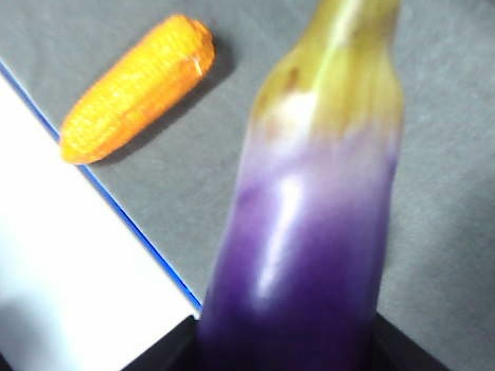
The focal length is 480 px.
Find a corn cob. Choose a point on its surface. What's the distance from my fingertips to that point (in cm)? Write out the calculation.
Where the fingertips would meet: at (282, 328), depth ~ 12.3 cm
Corn cob: at (138, 88), depth ~ 33.0 cm
Forward = object depth - fingertip depth = 33.0 - 12.3 = 20.7 cm
Right of the fingertips ~ -9.8 cm
Down from the fingertips ~ -11.6 cm
Distance = sqrt(forward**2 + right**2 + down**2) = sqrt(20.7**2 + (-9.8)**2 + (-11.6)**2) = 25.7 cm
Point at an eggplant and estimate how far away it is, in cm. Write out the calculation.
Pixel: (302, 226)
Opposite edges: (231, 208), (388, 226)
Apparent size = sqrt((388 - 231)**2 + (226 - 208)**2) = 158 px
Real size ~ 3.4 cm
Depth = focal length * real size / apparent size = 480 * 3.4 / 158 = 10.3 cm
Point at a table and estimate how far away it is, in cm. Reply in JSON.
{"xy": [481, 258], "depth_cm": 34.2}
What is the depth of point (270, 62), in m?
0.370
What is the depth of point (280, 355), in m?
0.093
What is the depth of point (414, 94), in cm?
36.0
